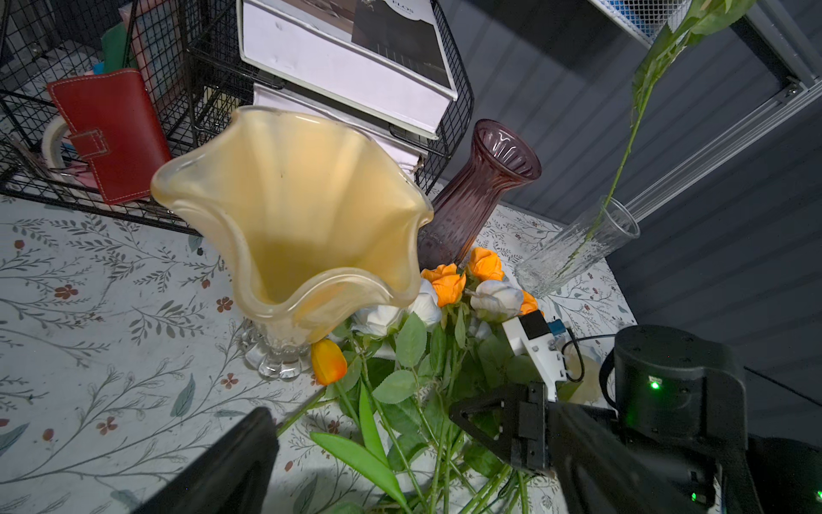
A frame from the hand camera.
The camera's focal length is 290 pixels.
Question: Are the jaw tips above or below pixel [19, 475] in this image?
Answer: Above

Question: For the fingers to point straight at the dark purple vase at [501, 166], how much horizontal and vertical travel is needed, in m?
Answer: right: 0.100, then up: 0.027

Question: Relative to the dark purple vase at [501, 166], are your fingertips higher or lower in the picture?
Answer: Lower

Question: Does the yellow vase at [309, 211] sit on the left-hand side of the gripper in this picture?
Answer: Yes

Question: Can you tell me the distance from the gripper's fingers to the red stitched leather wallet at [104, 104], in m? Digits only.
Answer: 0.376

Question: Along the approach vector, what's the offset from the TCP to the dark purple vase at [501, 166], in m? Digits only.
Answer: 0.263

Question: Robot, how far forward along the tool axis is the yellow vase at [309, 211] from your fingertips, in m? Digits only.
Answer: 0.163

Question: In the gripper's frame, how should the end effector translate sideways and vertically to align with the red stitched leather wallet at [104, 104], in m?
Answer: left: 0.282, then up: 0.086

